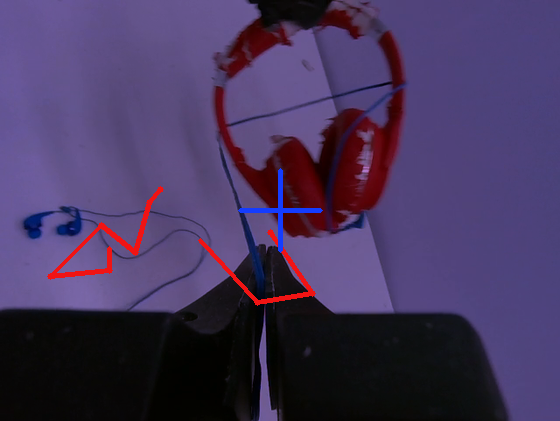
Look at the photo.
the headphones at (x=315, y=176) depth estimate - 28.5 centimetres
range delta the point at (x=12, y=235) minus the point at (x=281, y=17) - 8.1 centimetres
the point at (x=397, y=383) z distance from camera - 3.1 centimetres
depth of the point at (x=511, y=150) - 50.4 centimetres
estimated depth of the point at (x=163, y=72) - 49.5 centimetres
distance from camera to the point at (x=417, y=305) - 64.4 centimetres
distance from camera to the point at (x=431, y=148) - 59.5 centimetres
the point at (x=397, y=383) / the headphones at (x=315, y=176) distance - 25.9 centimetres
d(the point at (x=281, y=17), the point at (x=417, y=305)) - 56.2 centimetres
